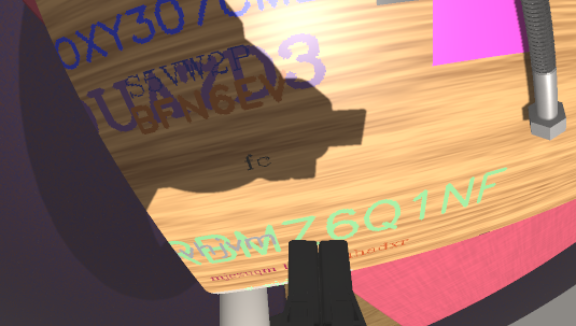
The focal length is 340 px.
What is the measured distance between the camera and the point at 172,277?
170.0 cm

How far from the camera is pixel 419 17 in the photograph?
0.110 meters

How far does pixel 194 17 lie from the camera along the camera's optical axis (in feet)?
0.340

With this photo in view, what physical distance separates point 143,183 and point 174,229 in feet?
0.112

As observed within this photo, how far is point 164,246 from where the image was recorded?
1.527 metres

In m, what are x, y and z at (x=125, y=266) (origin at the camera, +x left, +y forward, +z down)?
(0.852, 1.618, 0.546)

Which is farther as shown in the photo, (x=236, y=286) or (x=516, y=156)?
(x=236, y=286)

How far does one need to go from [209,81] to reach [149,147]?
0.134 ft

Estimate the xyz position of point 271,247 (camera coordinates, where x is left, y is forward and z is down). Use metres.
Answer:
(0.009, 0.186, 0.047)

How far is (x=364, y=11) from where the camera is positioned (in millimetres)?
107

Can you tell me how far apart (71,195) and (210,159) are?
1449 millimetres

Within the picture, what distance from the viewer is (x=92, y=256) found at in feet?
5.098

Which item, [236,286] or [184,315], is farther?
[184,315]

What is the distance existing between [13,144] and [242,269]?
4.586 feet

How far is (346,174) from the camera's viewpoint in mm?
155

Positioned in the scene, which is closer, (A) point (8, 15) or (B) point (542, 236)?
(B) point (542, 236)

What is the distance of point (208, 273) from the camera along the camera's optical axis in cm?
19.8
